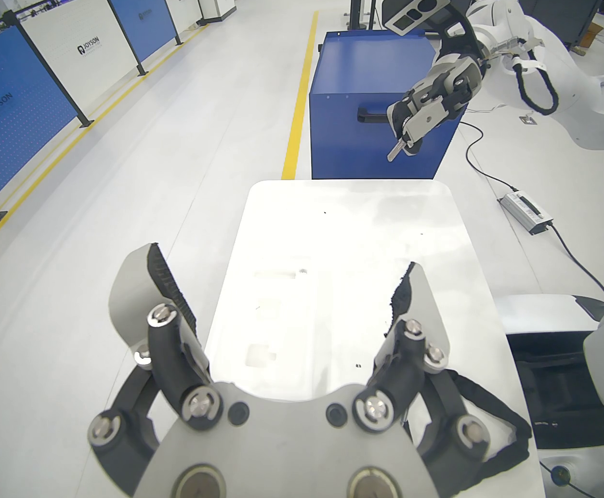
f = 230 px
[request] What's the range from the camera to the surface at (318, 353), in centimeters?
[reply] 44.6 cm, roughly.
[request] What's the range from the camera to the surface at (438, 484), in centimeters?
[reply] 5.4 cm, roughly.
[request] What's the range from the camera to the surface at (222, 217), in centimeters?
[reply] 148.0 cm, roughly.
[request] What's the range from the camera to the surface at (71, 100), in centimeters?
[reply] 222.4 cm, roughly.
